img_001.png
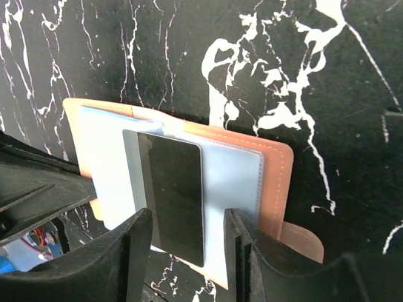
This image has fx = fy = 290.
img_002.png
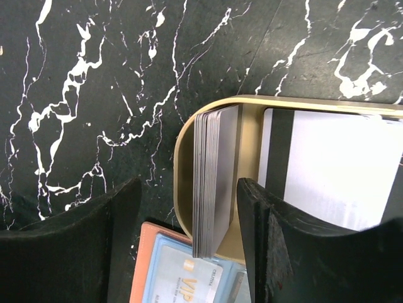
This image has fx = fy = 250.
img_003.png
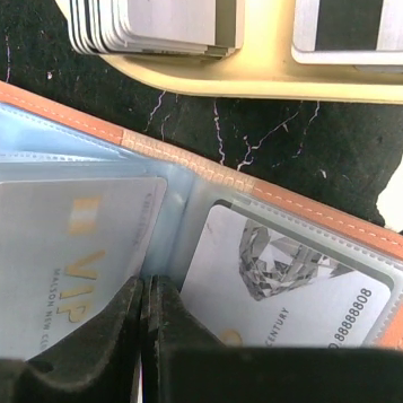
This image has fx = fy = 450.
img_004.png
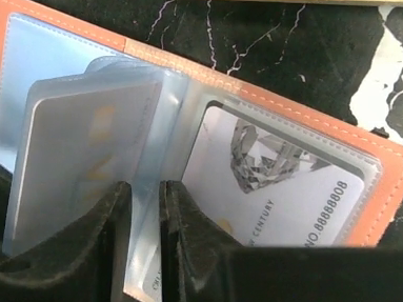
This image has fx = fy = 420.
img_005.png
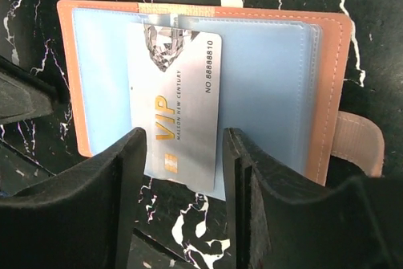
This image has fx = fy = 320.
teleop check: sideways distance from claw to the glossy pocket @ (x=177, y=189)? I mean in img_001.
My estimate is 0.6 centimeters left.
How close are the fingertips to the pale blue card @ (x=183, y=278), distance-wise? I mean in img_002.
About 11.0 centimeters straight-line.
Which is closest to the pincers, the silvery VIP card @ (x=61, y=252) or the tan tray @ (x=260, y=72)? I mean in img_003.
My pick is the silvery VIP card.
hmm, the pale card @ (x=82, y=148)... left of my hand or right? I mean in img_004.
Confirmed: left.
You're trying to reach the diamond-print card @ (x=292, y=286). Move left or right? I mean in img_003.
Right for the diamond-print card @ (x=292, y=286).
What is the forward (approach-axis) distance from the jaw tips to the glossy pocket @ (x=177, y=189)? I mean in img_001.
Roughly 2.0 centimeters ahead of the tips.
